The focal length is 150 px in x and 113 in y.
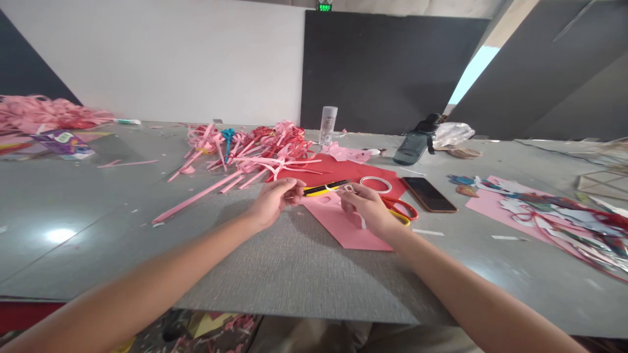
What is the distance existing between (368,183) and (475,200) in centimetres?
30.7

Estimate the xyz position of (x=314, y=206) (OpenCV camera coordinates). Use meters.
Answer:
(0.005, 0.092, 0.370)

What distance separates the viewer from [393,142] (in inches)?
30.83

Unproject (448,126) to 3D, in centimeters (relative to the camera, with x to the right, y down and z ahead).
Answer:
(61.4, -30.3, 69.4)

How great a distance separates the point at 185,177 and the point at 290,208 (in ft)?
1.16

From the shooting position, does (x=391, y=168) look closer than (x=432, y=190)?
No

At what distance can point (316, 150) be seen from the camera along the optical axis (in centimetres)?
67.5

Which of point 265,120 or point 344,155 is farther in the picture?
point 265,120

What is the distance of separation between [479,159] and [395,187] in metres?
0.57

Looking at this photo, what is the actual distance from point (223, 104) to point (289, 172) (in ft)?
2.42

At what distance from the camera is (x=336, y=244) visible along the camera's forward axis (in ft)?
0.98

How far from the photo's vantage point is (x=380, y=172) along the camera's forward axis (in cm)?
52.3

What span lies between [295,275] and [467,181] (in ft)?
2.10

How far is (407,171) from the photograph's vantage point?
546 millimetres

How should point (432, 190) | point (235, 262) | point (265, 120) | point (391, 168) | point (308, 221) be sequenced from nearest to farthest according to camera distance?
point (235, 262)
point (308, 221)
point (432, 190)
point (391, 168)
point (265, 120)

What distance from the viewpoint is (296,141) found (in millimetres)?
598

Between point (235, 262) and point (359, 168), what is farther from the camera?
point (359, 168)

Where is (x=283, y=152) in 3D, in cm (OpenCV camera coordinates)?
(-10.4, -11.6, 54.5)

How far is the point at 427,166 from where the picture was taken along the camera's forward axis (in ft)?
1.96

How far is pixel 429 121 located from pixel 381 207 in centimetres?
44.0

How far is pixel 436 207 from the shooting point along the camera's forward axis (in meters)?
0.40

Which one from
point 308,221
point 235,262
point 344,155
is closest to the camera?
point 235,262

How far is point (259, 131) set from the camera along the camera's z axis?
2.162 feet
